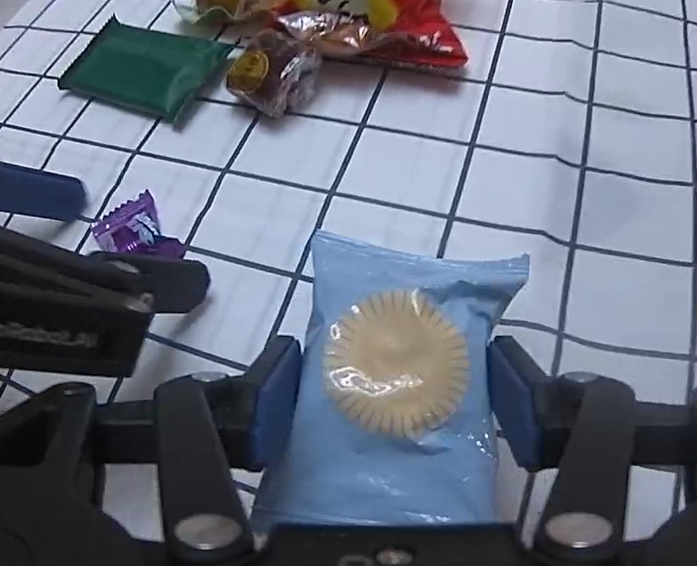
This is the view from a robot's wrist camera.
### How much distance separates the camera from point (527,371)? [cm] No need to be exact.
11

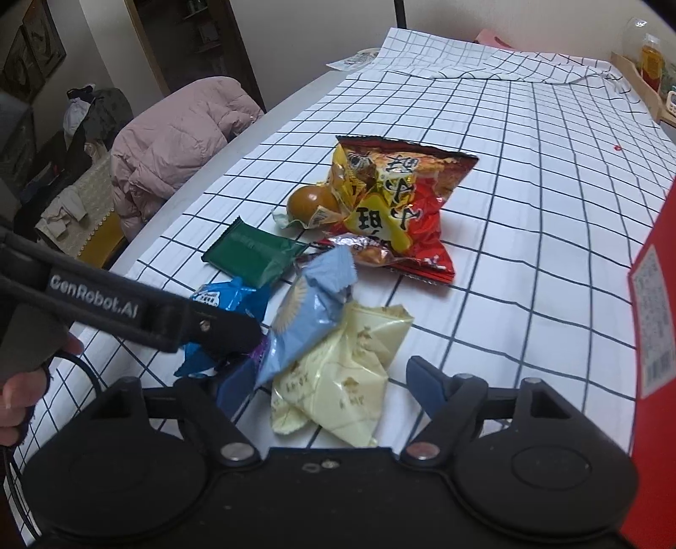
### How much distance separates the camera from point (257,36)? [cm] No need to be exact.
86

